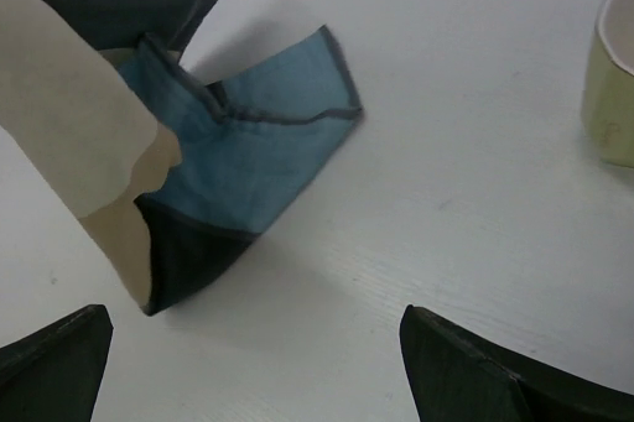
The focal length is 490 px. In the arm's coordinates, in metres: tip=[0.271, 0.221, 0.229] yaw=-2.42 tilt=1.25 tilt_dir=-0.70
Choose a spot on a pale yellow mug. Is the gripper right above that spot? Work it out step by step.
Pale yellow mug: pixel (618, 90)
Where the gripper would land: (391, 380)
Error right in the picture ≈ 0.147 m
Error up in the picture ≈ 0.133 m
Picture right, in the arm's axes = (cos(yaw), sin(yaw)) = (cos(-2.42), sin(-2.42)) = (-0.751, -0.661)
Picture up, in the arm's axes = (-sin(yaw), cos(yaw)) = (0.661, -0.751)
Move = error right × picture right + error up × picture up = 0.147 × (-0.751, -0.661) + 0.133 × (0.661, -0.751) = (-0.022, -0.197) m
Goal = tip + move = (0.271, 0.221) + (-0.022, -0.197) = (0.249, 0.024) m
Length of the move = √((-0.022)² + (-0.197)²) = 0.198 m
Lined up (within 0.02 m)? 0.198 ≥ 0.02, so no
